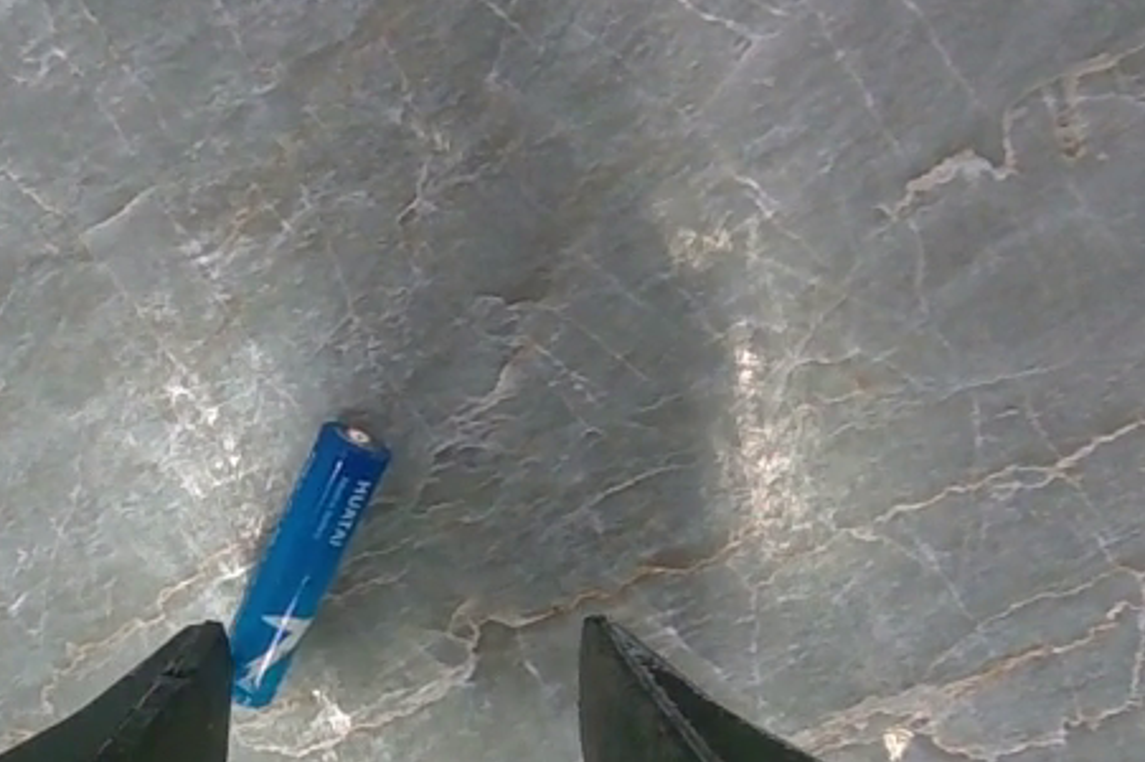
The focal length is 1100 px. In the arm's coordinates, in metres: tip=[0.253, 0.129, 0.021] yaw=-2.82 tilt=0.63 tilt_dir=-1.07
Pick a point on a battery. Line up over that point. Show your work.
Battery: at (308, 560)
Going straight down, the gripper lands at: (415, 615)
Offset right in the picture ≈ -0.013 m
Offset up in the picture ≈ 0.011 m
Picture right, in the arm's axes = (cos(yaw), sin(yaw)) = (cos(-2.82), sin(-2.82)) = (-0.949, -0.316)
Picture up, in the arm's axes = (-sin(yaw), cos(yaw)) = (0.316, -0.949)
Move = offset right * picture right + offset up * picture up = -0.013 * (-0.949, -0.316) + 0.011 * (0.316, -0.949) = (0.016, -0.006) m
Goal = tip + move = (0.253, 0.129) + (0.016, -0.006) = (0.269, 0.123) m
Distance to move = sqrt(0.016^2 + (-0.006)^2) = 0.017 m
Already lined up (within 0.02 m)? 0.017 < 0.02, so yes
